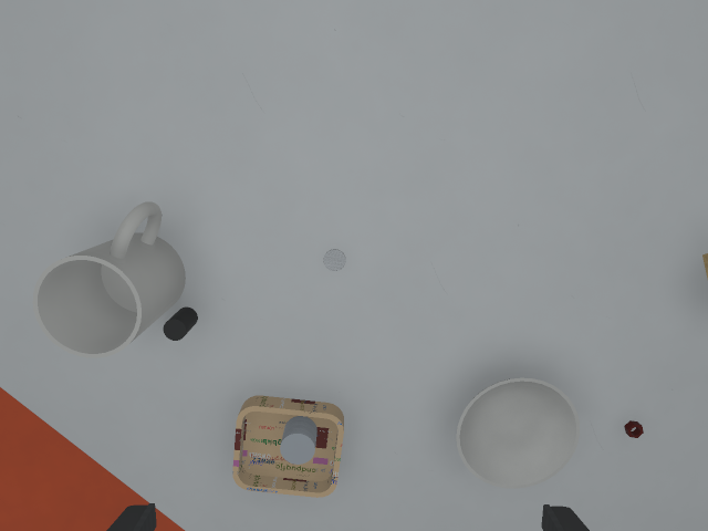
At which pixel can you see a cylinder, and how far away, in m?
(299, 440), 0.415 m

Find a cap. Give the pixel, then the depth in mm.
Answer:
[180,323], 390 mm

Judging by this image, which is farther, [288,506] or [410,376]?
[288,506]

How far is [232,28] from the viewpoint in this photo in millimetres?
370

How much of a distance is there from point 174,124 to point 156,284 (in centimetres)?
12.8

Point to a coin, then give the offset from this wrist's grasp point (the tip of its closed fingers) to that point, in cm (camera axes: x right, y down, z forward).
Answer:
[334,260], offset (-1.5, -6.3, 29.2)

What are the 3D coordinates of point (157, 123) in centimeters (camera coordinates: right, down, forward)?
(-15.3, -11.1, 38.5)

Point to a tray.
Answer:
(264,443)

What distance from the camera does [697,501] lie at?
0.47 meters

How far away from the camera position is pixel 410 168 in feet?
1.29

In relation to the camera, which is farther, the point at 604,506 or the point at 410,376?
the point at 604,506

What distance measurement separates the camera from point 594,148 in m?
0.39

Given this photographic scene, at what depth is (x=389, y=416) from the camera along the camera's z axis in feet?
1.46

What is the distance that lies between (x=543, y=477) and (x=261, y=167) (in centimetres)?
35.9

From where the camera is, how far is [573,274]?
1.363ft

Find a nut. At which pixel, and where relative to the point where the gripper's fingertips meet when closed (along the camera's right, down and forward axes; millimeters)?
[635, 431], offset (256, 92, 330)

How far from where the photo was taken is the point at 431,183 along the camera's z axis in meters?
0.40

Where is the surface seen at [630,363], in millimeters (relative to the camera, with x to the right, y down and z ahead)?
(243, 86, 434)

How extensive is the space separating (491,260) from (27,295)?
1.286ft

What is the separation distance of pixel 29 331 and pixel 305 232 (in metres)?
0.25

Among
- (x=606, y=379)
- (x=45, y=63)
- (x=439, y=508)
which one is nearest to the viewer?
(x=45, y=63)

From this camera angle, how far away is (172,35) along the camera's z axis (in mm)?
371
